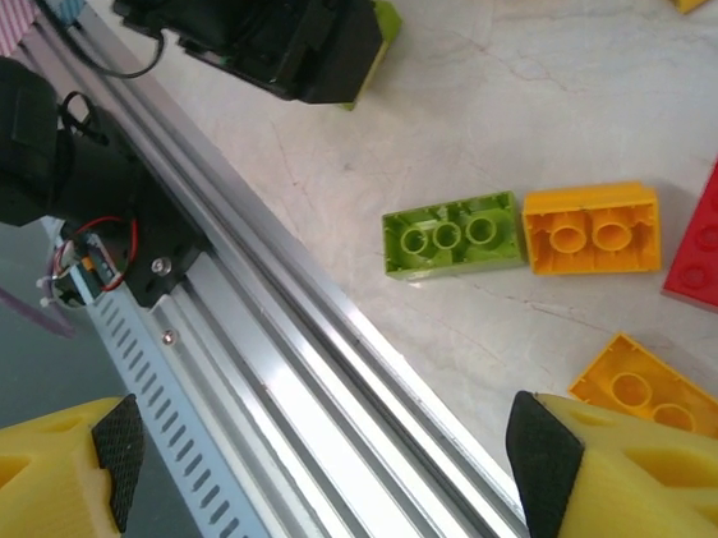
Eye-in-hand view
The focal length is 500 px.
Prompt: Should you shift left or right to be lined up with the green brick @ (473,234)?
Response: right

Prompt: depth from camera for the green brick @ (473,234)
Measure in inches.
Response: 9.2

